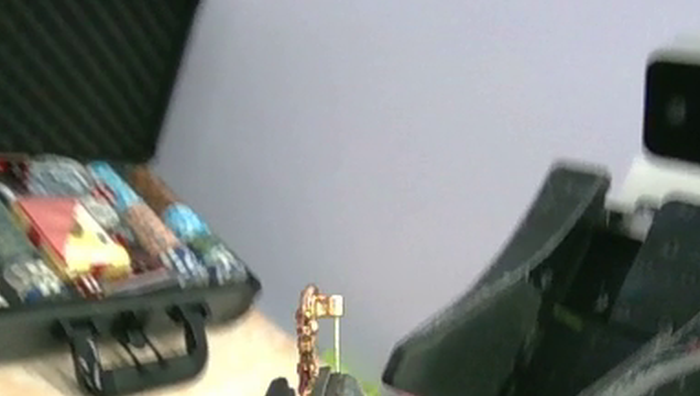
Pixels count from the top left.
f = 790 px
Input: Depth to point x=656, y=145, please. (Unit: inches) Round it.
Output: Somewhere near 12 in.
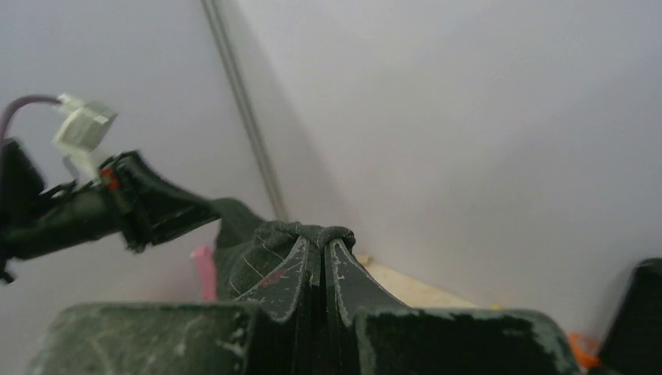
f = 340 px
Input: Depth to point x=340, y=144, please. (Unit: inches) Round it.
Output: Somewhere near 32 in.
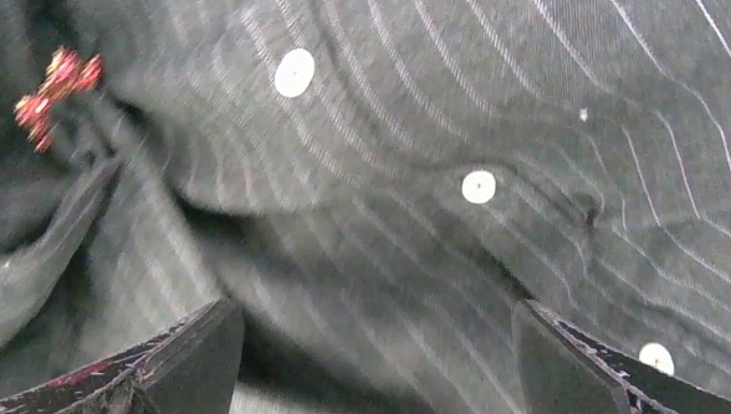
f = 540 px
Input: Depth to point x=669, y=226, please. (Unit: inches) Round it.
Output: Somewhere near 7 in.
